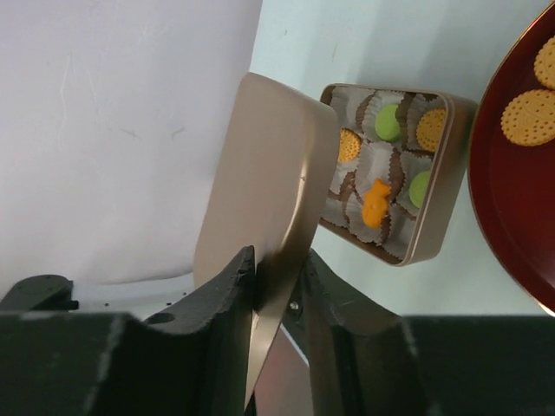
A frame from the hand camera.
What's the extra depth of pixel (365,270) beyond pixel (542,179)? Roughly is fine. Answer in a sentence.
I'd say 181 mm.
From where this photo was taken, how far away is pixel (93,223)? Roughly is fine. Tell me briefly.
Estimated at 738 mm.
Okay, pixel (138,89) versus pixel (515,22): which one's closer to the camera? Tell me briefly.
pixel (515,22)
Guess how far pixel (120,59) is from the lens. Roughly is fine. Tell me briefly.
Roughly 607 mm.
Work out how far pixel (421,153) is from the camera's viewpoint. Roughly is fine. Answer in a sentence.
The camera is 365 mm from pixel (421,153).
I want to know how far pixel (515,22) is from pixel (120,59). Roughly is fine. Tell me briefly.
595 mm
